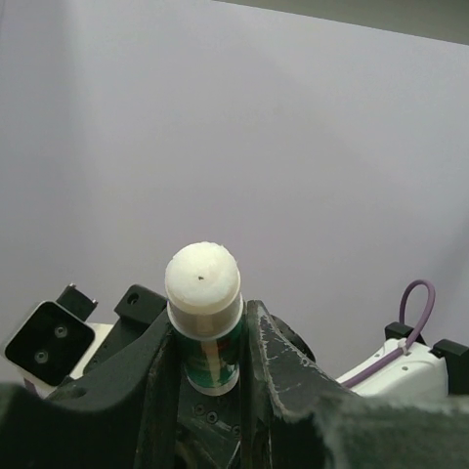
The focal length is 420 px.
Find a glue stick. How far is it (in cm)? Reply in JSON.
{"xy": [204, 308], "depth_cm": 10.0}
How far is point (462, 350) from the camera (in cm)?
41.7
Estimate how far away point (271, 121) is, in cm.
75.9
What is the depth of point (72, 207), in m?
0.78
